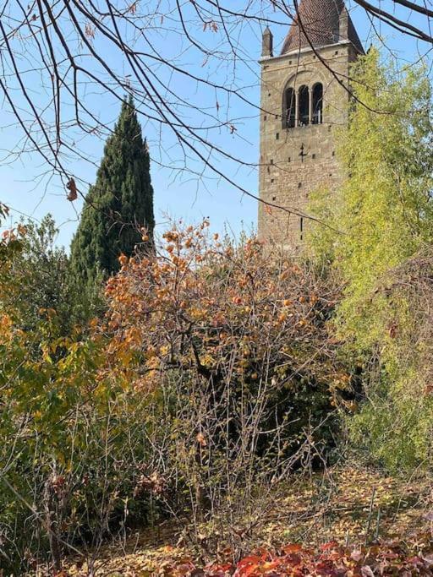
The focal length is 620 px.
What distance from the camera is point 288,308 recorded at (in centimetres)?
759

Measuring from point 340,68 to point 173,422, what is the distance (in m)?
3.17

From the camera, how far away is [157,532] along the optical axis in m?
5.96

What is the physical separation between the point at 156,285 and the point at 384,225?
2786 millimetres

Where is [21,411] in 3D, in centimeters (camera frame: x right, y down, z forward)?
(-117, 74, 371)

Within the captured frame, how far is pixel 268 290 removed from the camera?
7863 millimetres

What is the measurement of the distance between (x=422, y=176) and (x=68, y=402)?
17.2 ft

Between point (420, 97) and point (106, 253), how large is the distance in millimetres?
9056

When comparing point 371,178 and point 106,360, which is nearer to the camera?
point 106,360

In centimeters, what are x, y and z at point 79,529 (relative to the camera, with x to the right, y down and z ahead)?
(-123, 216, 557)

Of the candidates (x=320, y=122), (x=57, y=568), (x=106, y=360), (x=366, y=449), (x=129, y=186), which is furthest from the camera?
(x=129, y=186)

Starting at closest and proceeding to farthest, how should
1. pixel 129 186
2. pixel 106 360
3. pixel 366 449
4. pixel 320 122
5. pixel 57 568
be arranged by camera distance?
pixel 320 122
pixel 57 568
pixel 106 360
pixel 366 449
pixel 129 186

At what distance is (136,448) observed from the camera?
19.0ft

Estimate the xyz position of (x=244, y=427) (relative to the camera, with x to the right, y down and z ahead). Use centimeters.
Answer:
(19, 95, 421)

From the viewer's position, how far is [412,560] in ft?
9.17

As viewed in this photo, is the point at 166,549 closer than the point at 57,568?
No

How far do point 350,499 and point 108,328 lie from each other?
137 inches

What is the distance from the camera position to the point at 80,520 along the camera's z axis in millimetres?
5461

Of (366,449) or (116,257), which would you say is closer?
(366,449)

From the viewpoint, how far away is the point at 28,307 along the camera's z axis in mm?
9789

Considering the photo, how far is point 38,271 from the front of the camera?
11.2m

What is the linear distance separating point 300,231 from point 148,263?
6.17m

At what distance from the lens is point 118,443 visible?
5598 mm
